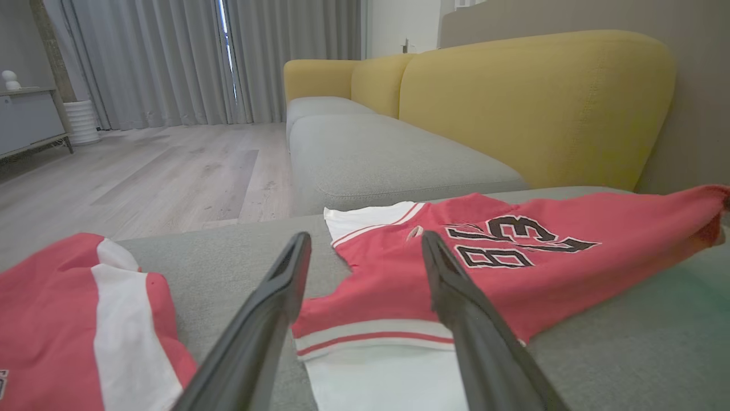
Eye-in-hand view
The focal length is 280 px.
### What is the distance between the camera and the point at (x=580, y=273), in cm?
around 21.0 centimeters

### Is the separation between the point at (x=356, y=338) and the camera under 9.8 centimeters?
nope

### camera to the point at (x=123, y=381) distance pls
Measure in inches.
around 6.2 inches

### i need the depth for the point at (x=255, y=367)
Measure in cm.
around 6.1 centimeters

